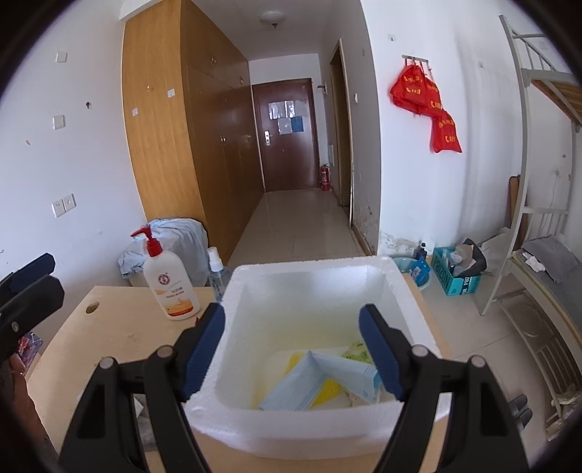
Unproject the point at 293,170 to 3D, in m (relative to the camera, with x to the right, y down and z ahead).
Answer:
(0.035, -1.354, 3.784)

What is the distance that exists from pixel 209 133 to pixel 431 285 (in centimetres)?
214.8

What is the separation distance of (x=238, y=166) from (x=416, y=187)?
1.937 m

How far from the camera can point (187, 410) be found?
0.339 feet

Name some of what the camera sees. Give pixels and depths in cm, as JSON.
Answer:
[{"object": "pale wooden table", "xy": [109, 328], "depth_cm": 36.6}, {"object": "folded light-blue face mask", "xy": [313, 382], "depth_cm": 21.0}]

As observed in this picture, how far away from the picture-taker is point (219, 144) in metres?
1.868

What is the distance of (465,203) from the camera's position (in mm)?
1327

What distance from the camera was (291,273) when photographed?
0.230m

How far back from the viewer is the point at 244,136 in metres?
2.732

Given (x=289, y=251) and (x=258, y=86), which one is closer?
(x=289, y=251)

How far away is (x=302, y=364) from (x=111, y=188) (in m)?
1.696

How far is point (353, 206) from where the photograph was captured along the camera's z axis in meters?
2.215

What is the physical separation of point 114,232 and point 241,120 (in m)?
2.162

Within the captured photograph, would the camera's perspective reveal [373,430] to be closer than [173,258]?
Yes

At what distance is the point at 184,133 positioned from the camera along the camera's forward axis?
4.191 feet

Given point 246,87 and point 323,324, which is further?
point 246,87

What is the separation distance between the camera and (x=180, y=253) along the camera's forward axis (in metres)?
1.328

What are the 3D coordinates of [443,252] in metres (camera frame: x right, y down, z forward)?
(1.170, 0.039, 1.432)
